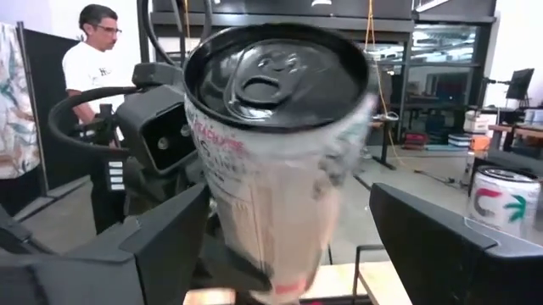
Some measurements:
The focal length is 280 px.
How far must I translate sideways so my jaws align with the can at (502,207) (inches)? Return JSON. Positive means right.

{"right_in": 9.5}

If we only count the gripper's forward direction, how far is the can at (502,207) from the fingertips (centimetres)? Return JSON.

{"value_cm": 15.9}

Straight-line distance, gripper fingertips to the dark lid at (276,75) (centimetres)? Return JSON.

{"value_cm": 5.0}

